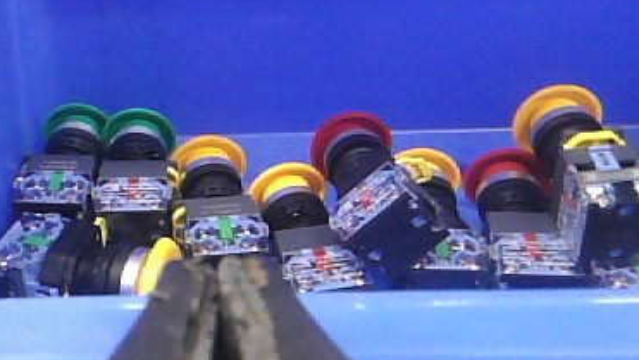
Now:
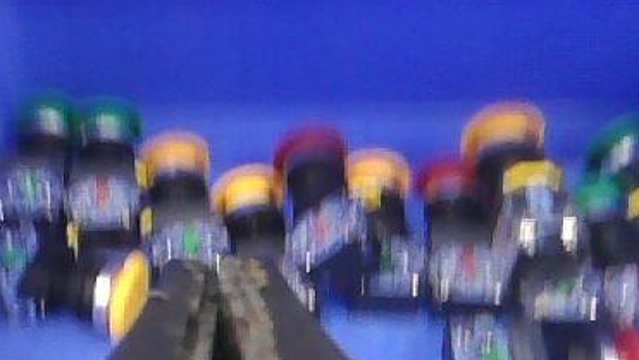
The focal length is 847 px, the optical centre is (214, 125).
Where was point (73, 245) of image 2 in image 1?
[101, 237]
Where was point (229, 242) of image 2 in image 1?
[268, 234]
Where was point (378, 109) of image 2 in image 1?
[420, 121]
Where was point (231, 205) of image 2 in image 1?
[269, 200]
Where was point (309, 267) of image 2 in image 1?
[356, 246]
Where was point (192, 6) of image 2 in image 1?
[224, 5]
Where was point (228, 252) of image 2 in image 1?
[267, 242]
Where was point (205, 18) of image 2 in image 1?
[238, 18]
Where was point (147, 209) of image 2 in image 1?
[180, 205]
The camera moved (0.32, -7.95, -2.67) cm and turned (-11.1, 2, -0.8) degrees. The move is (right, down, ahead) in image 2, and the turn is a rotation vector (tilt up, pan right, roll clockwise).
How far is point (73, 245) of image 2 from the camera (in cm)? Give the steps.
Same point in image 1: (101, 237)
Lens distortion: small
Without the rotation = (101, 237) rotated by (11.1, -2, 0.8) degrees = (71, 71)
Parallax in y = 71 - 245 = -174 px
Pixels from centre = 71 - 125 = -54 px
Depth = (focal length × move down - pixels from centre × move ahead) / parallax = (847 × (-7.95) - (-54) × (-2.67)) / (-174) = (-6733.65 - 144.18) / (-174) = -6877.83 / (-174) = 39.5 cm
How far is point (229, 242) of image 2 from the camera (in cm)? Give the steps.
Same point in image 1: (268, 234)
Lens distortion: small
Without the rotation = (268, 234) rotated by (11.1, -2, 0.8) degrees = (238, 70)
Parallax in y = 70 - 242 = -172 px
Pixels from centre = 70 - 125 = -55 px
Depth = (focal length × move down - pixels from centre × move ahead) / parallax = (847 × (-7.95) - (-55) × (-2.67)) / (-172) = (-6733.65 - 146.85) / (-172) = -6880.5 / (-172) = 40.0 cm
